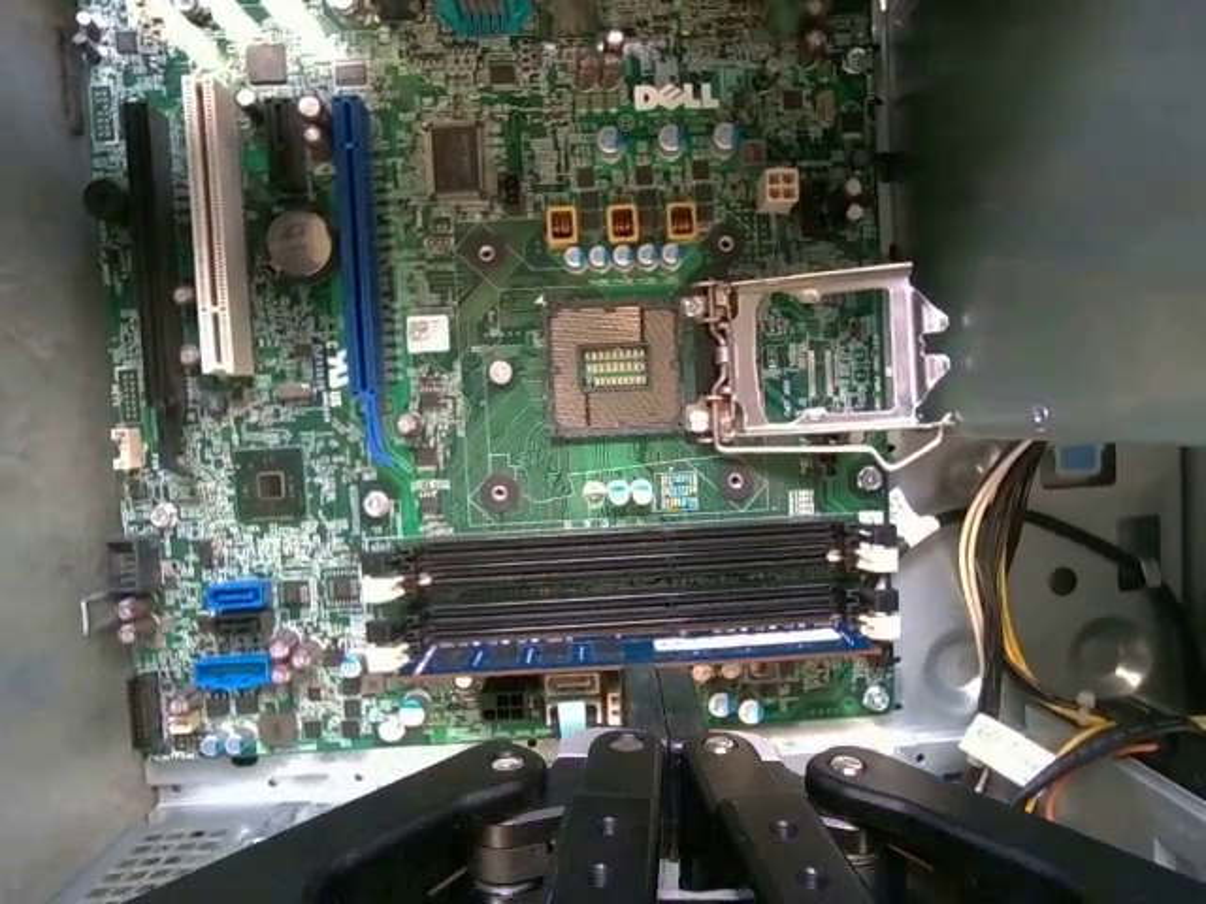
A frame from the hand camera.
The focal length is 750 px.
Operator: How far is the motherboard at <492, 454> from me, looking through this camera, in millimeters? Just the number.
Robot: 236
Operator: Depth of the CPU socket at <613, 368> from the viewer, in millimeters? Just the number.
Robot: 235
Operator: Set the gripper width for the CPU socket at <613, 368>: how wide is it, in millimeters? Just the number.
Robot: 41
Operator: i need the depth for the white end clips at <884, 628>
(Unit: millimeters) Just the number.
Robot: 224
